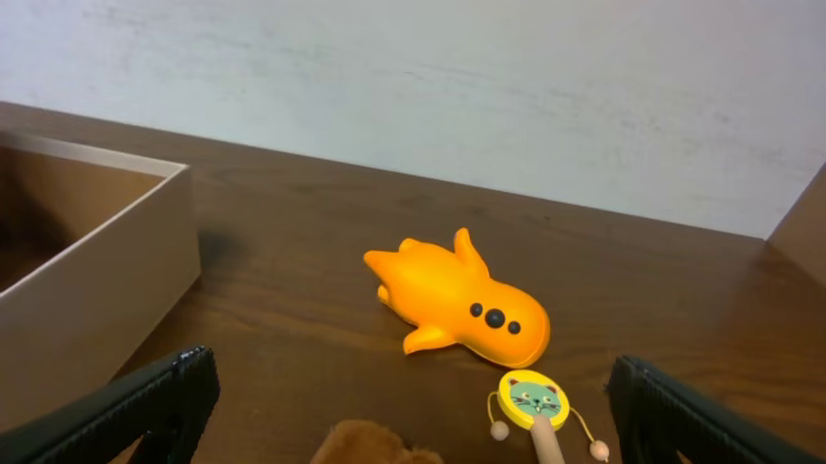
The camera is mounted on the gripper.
Question: Would the gripper have to move left or right to meet the orange toy?
Answer: Right.

Question: how far ahead of the gripper tips is the orange toy along its axis
Answer: 18.0 centimetres.

